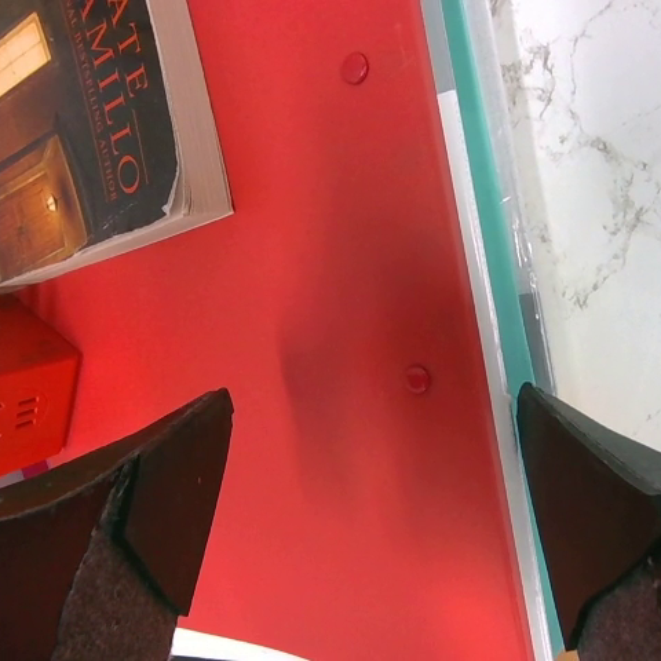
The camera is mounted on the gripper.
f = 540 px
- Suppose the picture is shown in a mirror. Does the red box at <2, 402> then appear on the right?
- Yes.
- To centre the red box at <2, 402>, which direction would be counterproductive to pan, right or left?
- Right.
